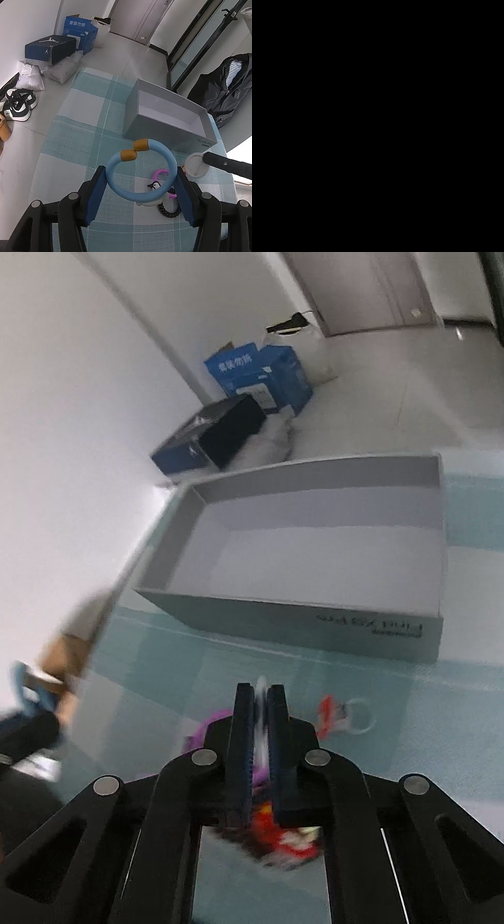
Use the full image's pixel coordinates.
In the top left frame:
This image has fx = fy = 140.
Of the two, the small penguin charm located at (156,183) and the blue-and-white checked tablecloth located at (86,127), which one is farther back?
blue-and-white checked tablecloth
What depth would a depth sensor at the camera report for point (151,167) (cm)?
21.5
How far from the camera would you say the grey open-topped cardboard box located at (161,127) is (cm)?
20.1
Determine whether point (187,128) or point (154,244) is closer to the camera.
point (154,244)
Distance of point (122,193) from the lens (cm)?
10.8
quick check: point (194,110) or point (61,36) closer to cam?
point (194,110)
